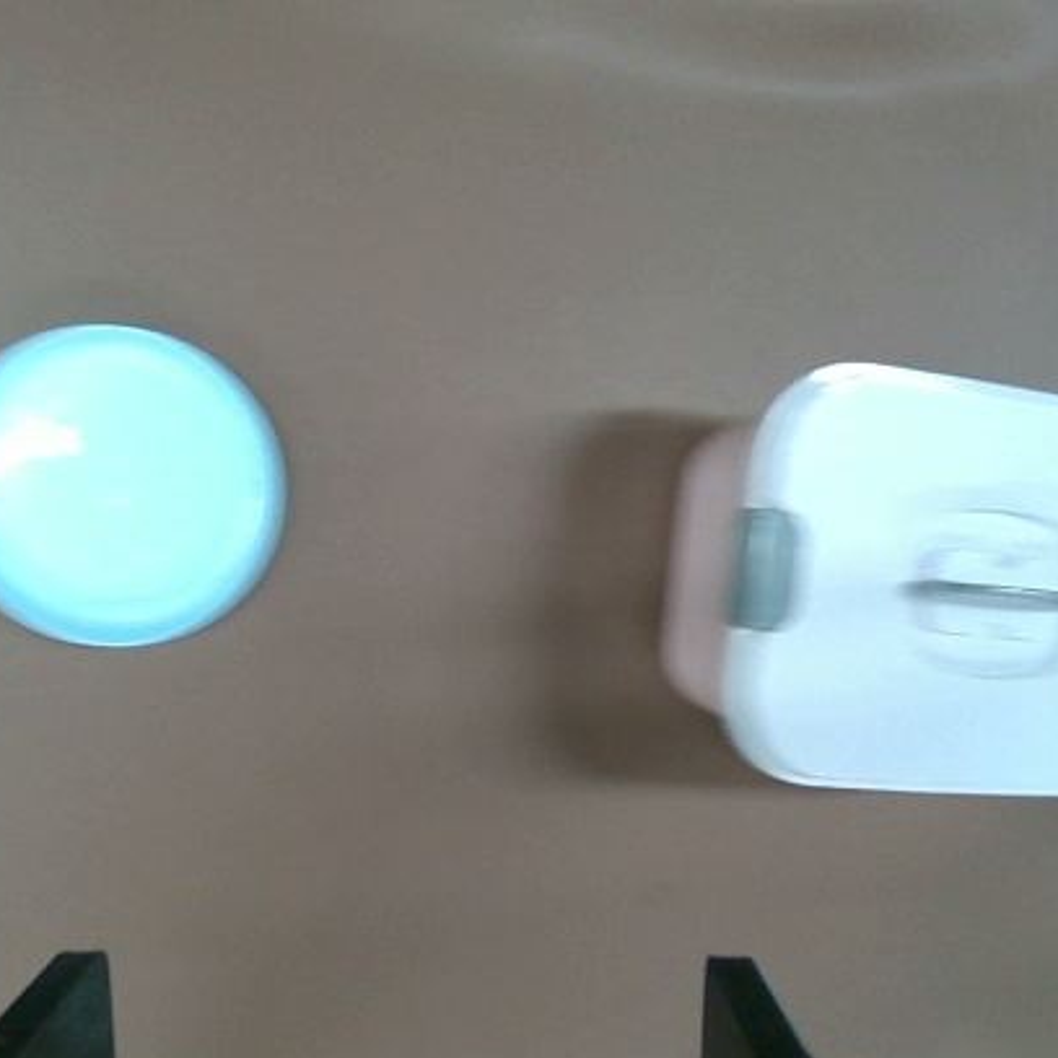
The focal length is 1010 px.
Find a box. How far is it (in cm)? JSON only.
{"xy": [968, 584], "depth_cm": 57.8}
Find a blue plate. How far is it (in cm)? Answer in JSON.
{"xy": [107, 488], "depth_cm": 59.6}
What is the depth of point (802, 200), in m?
0.693
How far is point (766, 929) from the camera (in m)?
0.759
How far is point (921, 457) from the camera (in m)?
0.565
